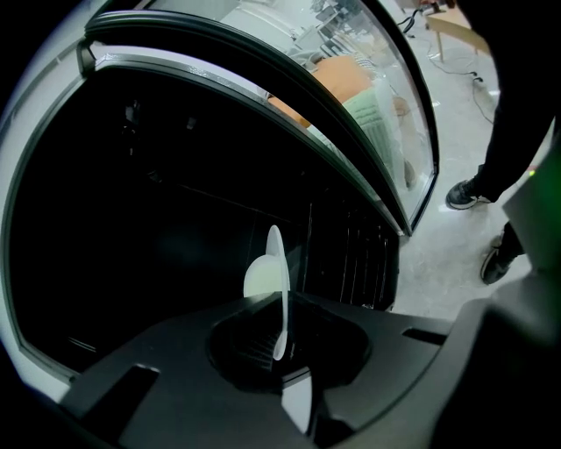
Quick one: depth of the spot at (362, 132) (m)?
Approx. 0.147 metres.
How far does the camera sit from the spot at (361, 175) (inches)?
Approx. 9.9 inches.
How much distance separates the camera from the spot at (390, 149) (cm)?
Approx. 29.2 centimetres.
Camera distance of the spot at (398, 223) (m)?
Approx. 0.416 metres.
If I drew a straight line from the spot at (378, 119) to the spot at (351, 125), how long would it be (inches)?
Approx. 9.6 inches.
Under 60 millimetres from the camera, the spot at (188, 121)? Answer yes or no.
No.
